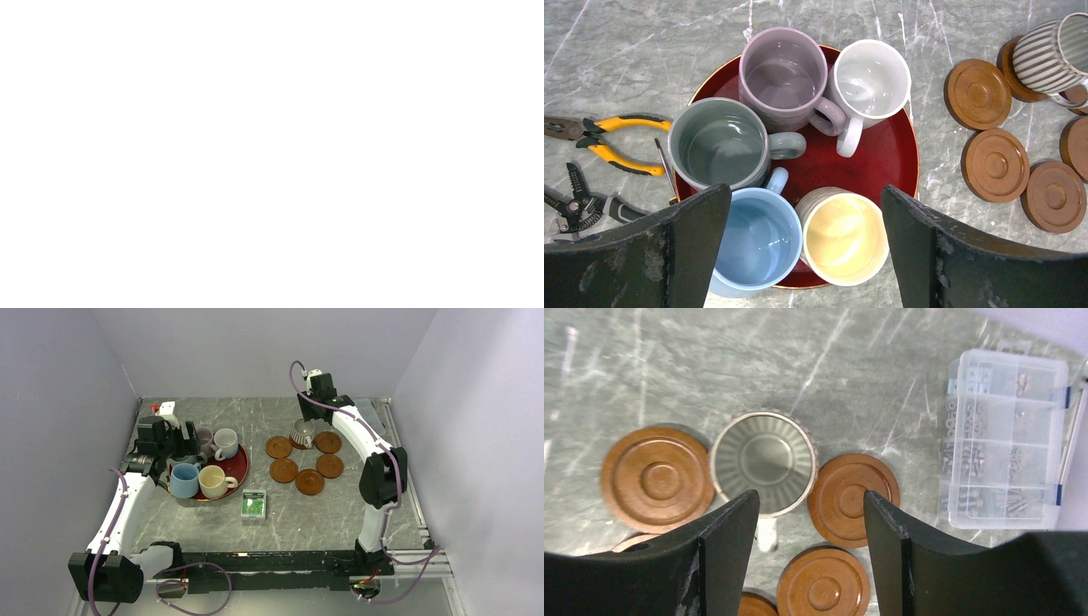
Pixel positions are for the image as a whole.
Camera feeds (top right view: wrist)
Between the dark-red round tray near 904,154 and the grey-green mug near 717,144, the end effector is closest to the grey-green mug.
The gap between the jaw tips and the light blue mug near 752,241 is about 20.4 cm.
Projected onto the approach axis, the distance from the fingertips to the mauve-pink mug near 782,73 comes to 22.8 cm.
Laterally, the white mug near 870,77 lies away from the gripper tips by 7.3 cm right.
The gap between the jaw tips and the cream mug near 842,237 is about 21.7 cm.
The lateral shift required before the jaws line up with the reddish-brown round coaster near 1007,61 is 30.3 cm right.
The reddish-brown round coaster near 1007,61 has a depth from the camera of 42.8 cm.
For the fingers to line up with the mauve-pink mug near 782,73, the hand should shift 3.9 cm left.
